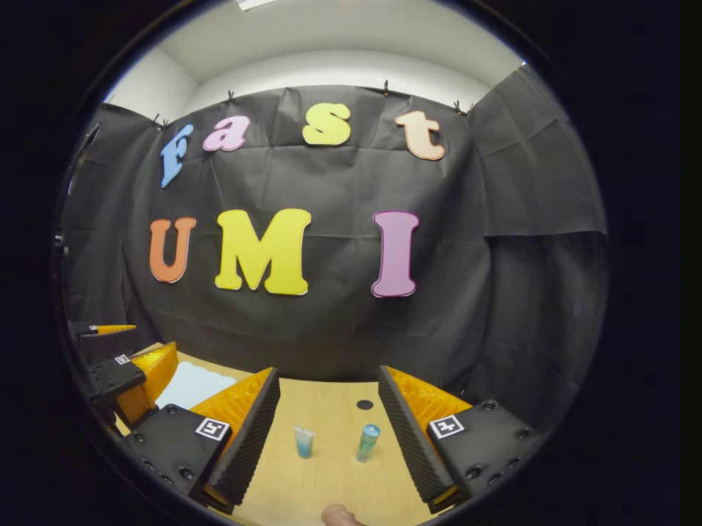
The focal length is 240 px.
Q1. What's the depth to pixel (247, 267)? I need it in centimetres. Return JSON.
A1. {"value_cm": 77.3}

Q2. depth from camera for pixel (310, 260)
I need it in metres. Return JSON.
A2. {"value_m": 0.774}

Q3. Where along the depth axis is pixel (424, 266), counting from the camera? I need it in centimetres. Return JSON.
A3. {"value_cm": 79.6}

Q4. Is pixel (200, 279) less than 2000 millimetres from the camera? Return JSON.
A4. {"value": true}

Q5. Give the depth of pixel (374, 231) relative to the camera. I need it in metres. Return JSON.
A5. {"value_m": 0.776}

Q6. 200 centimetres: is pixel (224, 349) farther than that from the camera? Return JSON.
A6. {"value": false}

